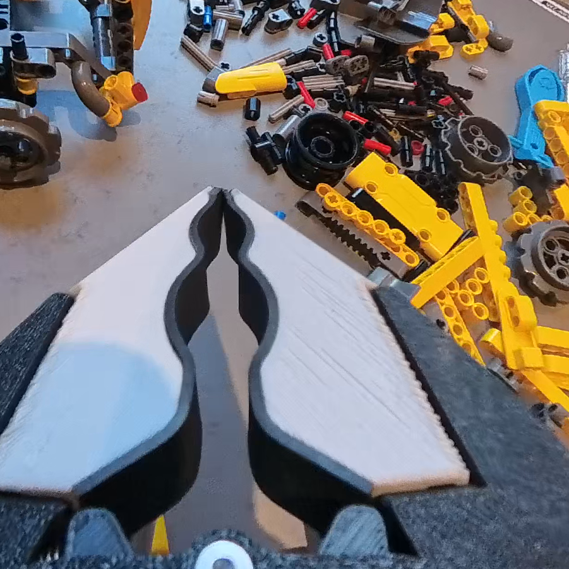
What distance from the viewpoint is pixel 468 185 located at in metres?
0.260

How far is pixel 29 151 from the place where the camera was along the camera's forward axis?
177 millimetres

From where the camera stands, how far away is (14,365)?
0.077 meters

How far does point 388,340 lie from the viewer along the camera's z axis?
0.293 ft

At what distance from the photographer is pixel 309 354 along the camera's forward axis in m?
0.085

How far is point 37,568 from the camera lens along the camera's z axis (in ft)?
0.170

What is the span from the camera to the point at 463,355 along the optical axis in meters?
0.088

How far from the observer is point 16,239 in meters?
0.183
